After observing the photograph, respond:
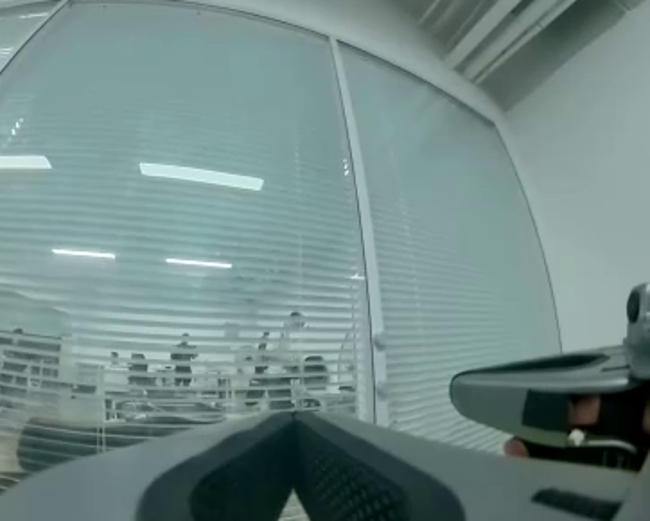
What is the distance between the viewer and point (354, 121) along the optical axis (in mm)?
802

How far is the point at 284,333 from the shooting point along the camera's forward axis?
505mm

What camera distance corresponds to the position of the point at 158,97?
1.809 ft

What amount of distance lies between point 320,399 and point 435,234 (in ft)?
1.871

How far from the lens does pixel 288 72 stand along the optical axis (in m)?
0.776

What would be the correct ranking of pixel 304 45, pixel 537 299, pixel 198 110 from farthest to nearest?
pixel 537 299, pixel 304 45, pixel 198 110

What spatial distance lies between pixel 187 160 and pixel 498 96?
81.11 inches

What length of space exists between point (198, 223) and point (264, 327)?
245mm

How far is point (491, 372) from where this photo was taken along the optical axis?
0.439ft

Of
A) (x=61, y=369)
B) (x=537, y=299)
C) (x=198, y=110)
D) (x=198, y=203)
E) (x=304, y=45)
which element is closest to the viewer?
(x=61, y=369)

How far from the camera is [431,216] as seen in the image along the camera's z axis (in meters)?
0.812

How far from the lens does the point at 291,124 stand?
2.286 feet

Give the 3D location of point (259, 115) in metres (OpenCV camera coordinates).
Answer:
(-0.164, -0.385, 0.661)

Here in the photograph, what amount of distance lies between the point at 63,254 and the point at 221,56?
0.713 m

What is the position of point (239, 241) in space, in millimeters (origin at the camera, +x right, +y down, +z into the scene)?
(-171, -40, 526)

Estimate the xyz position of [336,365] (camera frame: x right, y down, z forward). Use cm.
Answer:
(2.7, 21.4, 52.9)

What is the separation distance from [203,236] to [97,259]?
20.6 centimetres

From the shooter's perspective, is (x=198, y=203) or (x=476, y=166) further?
(x=476, y=166)

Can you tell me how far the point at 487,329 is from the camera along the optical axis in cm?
77.6

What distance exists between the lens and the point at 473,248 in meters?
0.863

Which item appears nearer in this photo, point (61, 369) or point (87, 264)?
point (61, 369)

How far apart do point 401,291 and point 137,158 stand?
2.222 feet

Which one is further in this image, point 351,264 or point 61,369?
point 351,264
